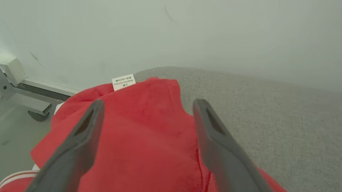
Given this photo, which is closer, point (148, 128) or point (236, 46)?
point (148, 128)

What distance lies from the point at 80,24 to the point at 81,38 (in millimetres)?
36

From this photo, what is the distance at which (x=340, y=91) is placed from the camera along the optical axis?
42.4 centimetres

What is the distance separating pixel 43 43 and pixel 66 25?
117mm

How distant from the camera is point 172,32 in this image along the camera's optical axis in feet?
1.47

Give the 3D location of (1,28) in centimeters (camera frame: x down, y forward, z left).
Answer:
(-20.4, 58.9, 50.3)

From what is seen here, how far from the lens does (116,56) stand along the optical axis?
525 millimetres

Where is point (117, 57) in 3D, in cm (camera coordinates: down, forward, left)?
(-9.5, 52.6, 13.1)

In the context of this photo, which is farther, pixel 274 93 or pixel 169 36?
pixel 169 36

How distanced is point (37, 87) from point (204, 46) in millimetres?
596

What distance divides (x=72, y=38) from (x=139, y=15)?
20.6cm

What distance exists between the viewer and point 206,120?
9.7 cm

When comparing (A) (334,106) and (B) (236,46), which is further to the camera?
(B) (236,46)

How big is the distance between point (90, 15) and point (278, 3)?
14.65 inches

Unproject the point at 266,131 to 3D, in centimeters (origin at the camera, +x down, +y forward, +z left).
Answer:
(3.7, 23.9, -9.9)

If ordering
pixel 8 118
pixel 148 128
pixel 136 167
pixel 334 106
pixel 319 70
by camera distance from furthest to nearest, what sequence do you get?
pixel 8 118, pixel 319 70, pixel 334 106, pixel 148 128, pixel 136 167

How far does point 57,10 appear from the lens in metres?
0.50

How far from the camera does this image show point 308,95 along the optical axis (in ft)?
0.95

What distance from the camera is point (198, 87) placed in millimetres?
307

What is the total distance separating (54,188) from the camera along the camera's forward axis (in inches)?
2.40

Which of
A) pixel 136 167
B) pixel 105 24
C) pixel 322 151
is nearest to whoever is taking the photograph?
pixel 136 167

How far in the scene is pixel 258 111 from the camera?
263 millimetres

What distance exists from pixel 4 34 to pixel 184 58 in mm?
559
